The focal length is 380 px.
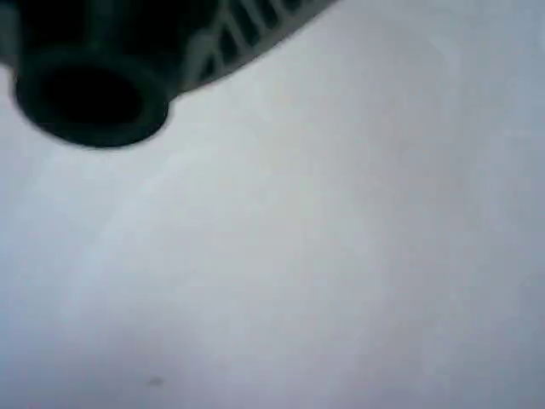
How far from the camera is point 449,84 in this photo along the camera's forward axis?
164mm

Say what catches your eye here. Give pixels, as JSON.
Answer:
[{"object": "black cylindrical sleeve", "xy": [89, 97]}]

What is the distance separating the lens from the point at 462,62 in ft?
0.523

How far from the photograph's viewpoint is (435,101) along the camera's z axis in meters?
0.168
